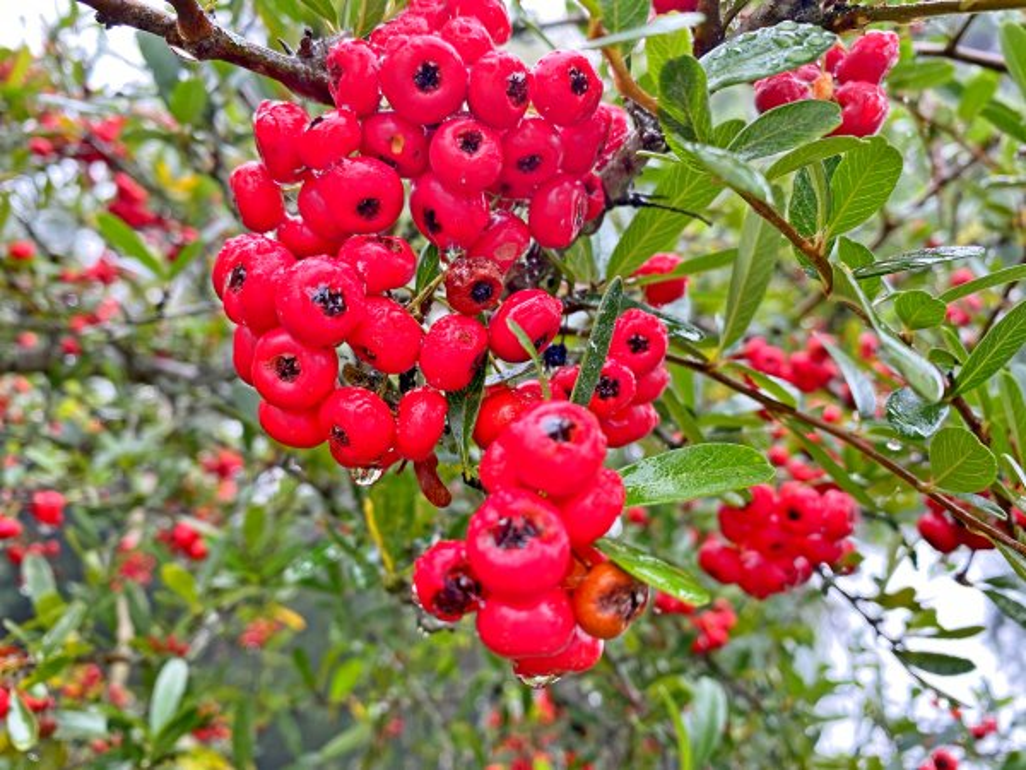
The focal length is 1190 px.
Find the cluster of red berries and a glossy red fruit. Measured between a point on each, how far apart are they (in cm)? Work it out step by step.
Cluster of red berries: pixel (537, 548), depth ≈ 8.7 cm
Glossy red fruit: pixel (556, 447), depth ≈ 9.0 cm
Gap across the image ≈ 0.7 cm
Depth gap = 9.0 − 8.7 = 0.3 cm
Straight-line distance = √(gap across the image² + depth gap²) = √(0.7² + 0.3²) = 0.8 cm
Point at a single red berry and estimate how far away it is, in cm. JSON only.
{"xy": [353, 199], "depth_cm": 10.6}
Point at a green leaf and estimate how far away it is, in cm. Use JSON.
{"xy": [695, 473], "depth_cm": 10.1}
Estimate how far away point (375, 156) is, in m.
0.110
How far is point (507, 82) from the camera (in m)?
0.105
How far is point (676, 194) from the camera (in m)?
0.127
